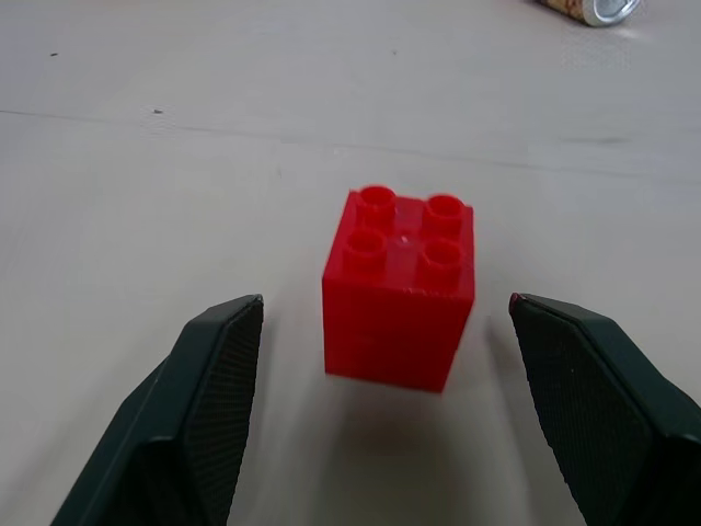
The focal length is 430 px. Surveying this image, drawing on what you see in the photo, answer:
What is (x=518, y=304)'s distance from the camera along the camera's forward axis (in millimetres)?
96

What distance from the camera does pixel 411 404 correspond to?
10.1cm

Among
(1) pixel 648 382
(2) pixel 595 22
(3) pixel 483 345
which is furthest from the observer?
(2) pixel 595 22

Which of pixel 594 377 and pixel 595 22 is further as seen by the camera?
pixel 595 22

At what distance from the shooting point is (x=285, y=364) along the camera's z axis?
0.348 feet

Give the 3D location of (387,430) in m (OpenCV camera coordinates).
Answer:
(0.009, 0.037, 0.097)

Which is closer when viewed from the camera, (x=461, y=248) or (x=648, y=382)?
(x=648, y=382)

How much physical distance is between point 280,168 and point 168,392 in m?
0.119

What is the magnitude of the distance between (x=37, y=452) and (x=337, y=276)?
0.074 metres

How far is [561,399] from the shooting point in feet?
0.256

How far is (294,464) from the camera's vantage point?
9.0 centimetres

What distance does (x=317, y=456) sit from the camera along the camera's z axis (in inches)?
3.62

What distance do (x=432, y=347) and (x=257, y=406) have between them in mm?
42

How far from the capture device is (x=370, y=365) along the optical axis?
0.327 feet

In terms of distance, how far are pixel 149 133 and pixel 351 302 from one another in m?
0.144

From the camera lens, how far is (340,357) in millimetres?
100

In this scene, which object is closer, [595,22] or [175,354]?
[175,354]

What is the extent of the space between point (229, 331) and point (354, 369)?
0.122 feet

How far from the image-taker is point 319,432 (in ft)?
0.314

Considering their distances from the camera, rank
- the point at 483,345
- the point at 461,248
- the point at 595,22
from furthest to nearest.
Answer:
the point at 595,22
the point at 483,345
the point at 461,248

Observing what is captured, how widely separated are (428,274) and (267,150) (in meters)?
0.116

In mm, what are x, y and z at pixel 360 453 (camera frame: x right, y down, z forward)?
(3, 41, 93)

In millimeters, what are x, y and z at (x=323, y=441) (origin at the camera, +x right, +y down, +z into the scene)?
(-5, 39, 94)
